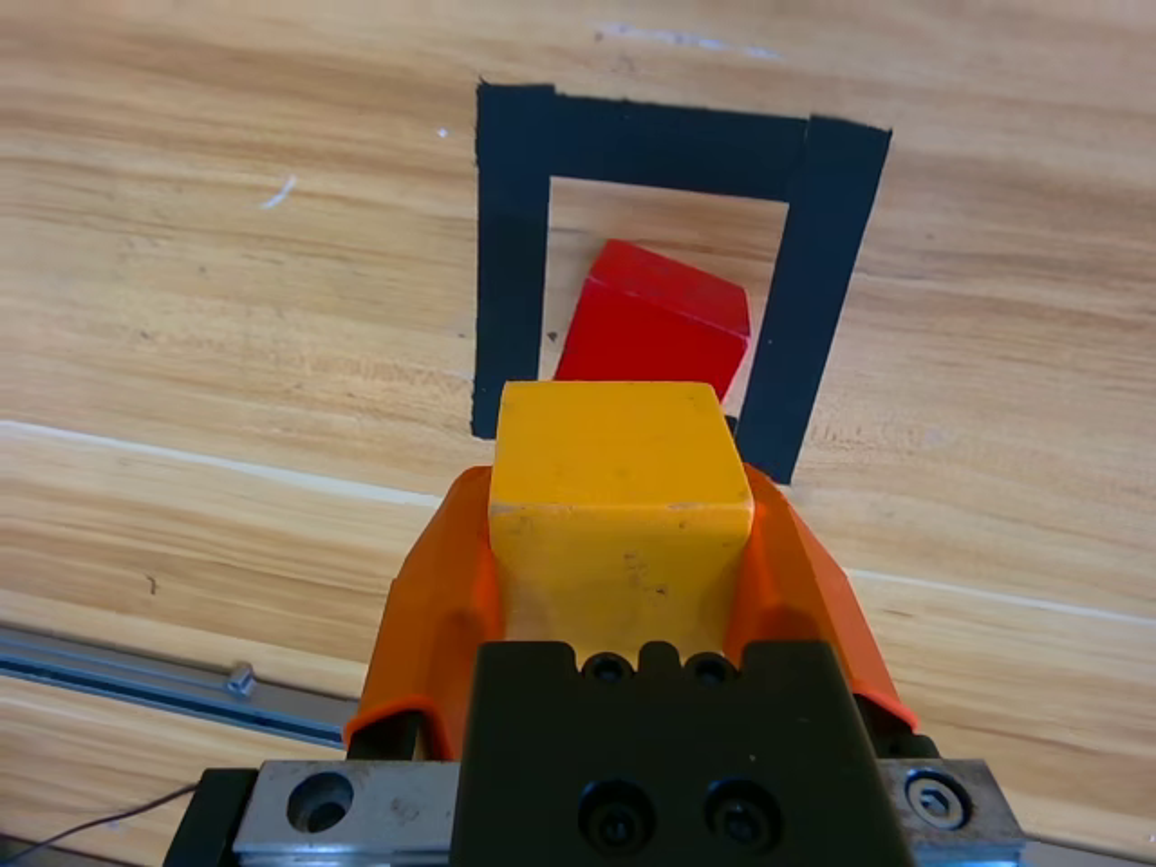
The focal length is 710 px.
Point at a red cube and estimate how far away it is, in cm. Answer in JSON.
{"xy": [656, 320], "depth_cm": 16.0}
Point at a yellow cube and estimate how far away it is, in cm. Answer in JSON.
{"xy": [620, 492], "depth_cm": 11.6}
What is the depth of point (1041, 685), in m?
0.241
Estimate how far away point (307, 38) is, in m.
0.180
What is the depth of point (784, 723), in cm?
7.3
